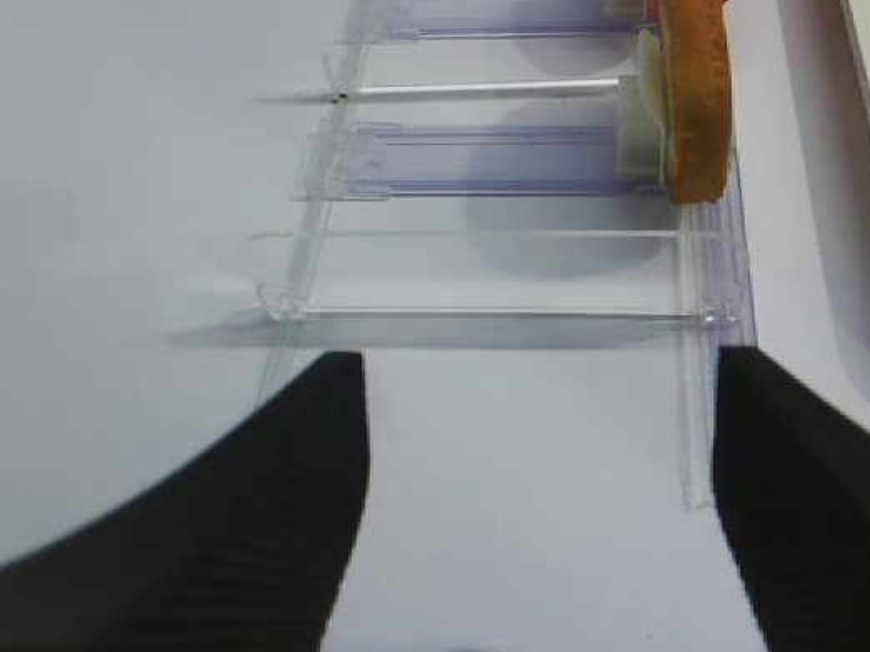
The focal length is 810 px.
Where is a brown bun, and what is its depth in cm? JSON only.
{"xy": [697, 79], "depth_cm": 26.1}
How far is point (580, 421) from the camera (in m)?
0.29
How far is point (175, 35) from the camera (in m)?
0.43
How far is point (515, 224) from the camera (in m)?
0.34
